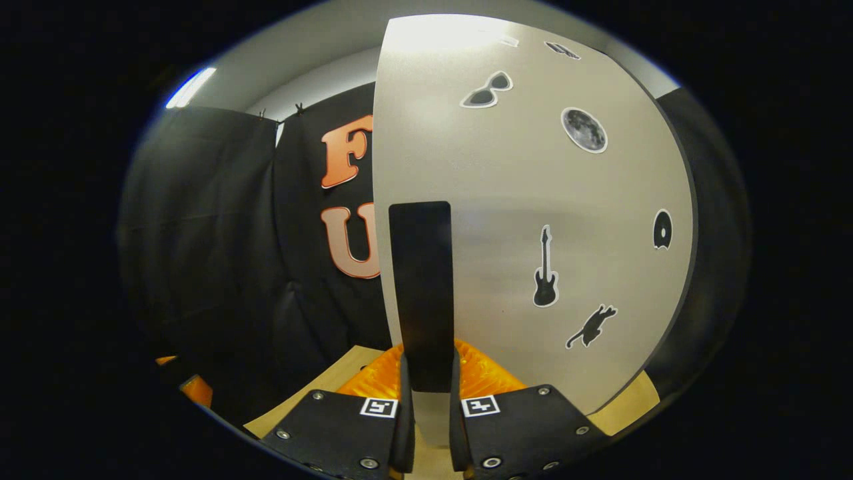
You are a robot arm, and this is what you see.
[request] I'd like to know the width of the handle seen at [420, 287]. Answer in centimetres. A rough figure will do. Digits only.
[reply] 3
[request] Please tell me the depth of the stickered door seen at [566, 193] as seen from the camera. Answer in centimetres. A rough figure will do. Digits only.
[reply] 13
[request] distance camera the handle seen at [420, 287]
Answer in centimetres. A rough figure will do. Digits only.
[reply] 12
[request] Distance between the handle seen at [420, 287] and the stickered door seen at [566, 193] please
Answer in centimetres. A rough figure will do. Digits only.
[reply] 13
